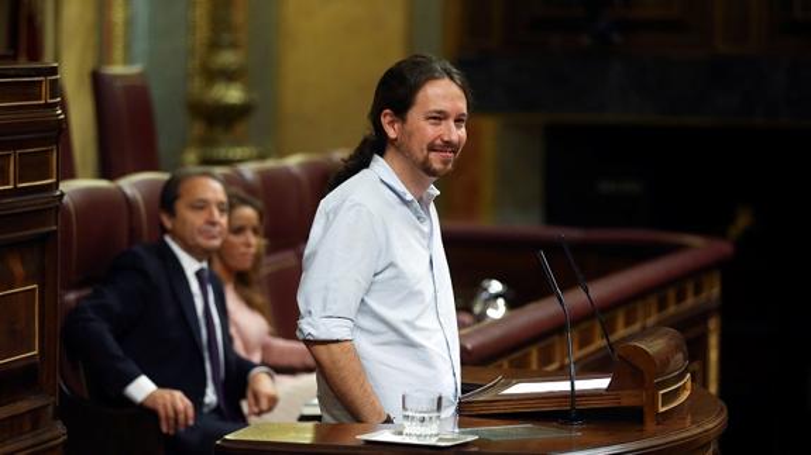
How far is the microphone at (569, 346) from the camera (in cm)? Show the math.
Opposite edges: (542, 250), (570, 424)
Actual size parallel to the image plane ≈ 29.6 cm
Size in pixels = sqrt((570 - 542)^2 + (424 - 250)^2) = 176 px
Focal length ≈ 3760 px
Depth = focal length * actual size / size in pixels = 3760 * 29.6 / 176 = 632.4 cm
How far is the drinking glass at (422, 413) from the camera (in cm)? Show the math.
Opposite edges: (423, 392), (423, 441)
Actual size parallel to the image plane ≈ 7.7 cm
Size in pixels = 441 - 392 = 49 px
Depth = focal length * actual size / size in pixels = 3760 * 7.7 / 49 = 590.9 cm
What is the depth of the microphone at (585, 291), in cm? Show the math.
Opposite edges: (562, 235), (617, 360)
Actual size parallel to the image plane ≈ 24.2 cm
Size in pixels = sqrt((617 - 562)^2 + (360 - 235)^2) = 137 px
Depth = focal length * actual size / size in pixels = 3760 * 24.2 / 137 = 664.2 cm
